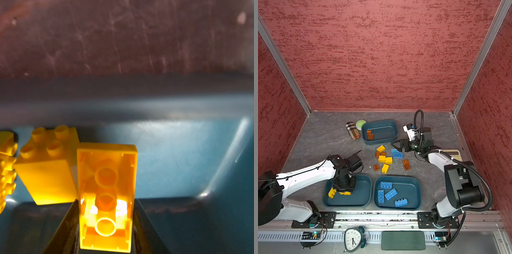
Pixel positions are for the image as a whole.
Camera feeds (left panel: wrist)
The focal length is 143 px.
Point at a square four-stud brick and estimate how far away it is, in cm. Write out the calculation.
Position in the image: (47, 175)
Edge pixels: (45, 204), (46, 129)
Span in the image = √((46 - 45)² + (204 - 129)²) = 75 px
Actual span ≈ 4.9 cm
Depth = focal length · actual span / span in the image = 143 · 4.9 / 75 = 9.3 cm
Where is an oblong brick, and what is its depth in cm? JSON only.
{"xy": [105, 175], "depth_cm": 7.9}
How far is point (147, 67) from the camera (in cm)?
8.8
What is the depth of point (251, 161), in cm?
11.0
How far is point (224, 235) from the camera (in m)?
0.13
